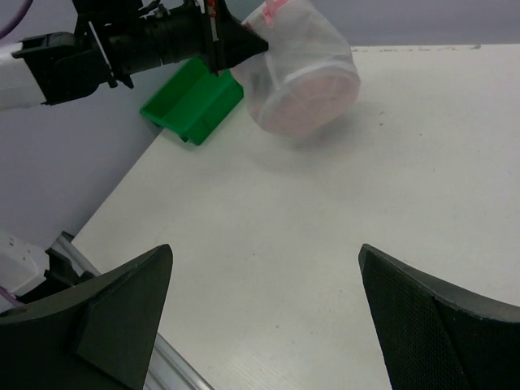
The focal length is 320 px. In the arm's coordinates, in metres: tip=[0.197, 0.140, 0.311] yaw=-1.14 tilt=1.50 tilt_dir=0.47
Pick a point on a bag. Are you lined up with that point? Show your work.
Bag: pixel (301, 84)
Spot straight below the gripper: (378, 349)
Gap right in the image ≈ -0.019 m
Gap up in the image ≈ 0.327 m
Image right, in the arm's axes = (cos(yaw), sin(yaw)) = (cos(-1.14), sin(-1.14)) = (0.418, -0.909)
Image up, in the arm's axes = (-sin(yaw), cos(yaw)) = (0.909, 0.418)
Move = gap right × image right + gap up × image up = -0.019 × (0.418, -0.909) + 0.327 × (0.909, 0.418) = (0.289, 0.154) m
Target = tip + move = (0.197, 0.140) + (0.289, 0.154) = (0.486, 0.294) m
Length of the move = √(0.289² + 0.154²) = 0.327 m
Lined up (within 0.02 m)? 0.327 ≥ 0.02, so no
